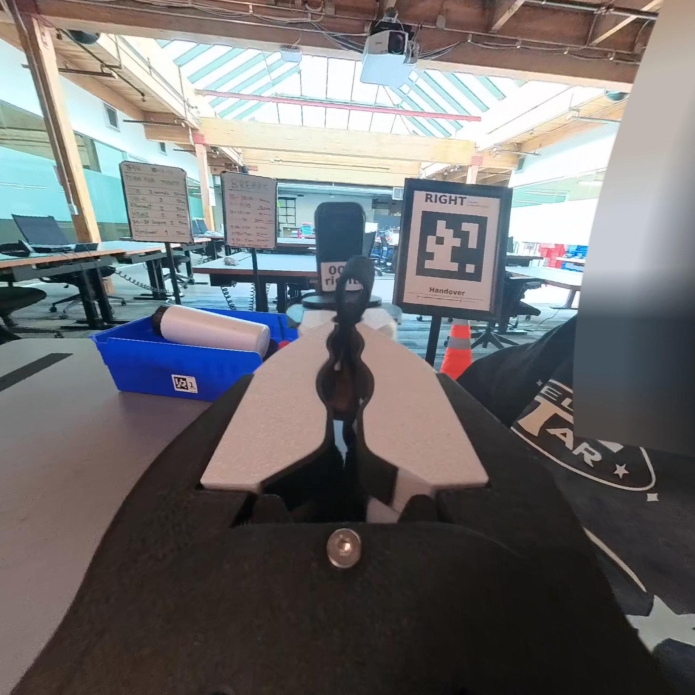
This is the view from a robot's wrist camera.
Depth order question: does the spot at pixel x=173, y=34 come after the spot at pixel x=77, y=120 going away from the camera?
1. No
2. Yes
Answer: 1.
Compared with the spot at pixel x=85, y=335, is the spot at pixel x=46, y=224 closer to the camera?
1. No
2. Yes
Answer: 1.
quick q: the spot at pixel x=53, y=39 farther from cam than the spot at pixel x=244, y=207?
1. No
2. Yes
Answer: 2.
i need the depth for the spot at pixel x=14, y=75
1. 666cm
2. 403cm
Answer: 2.
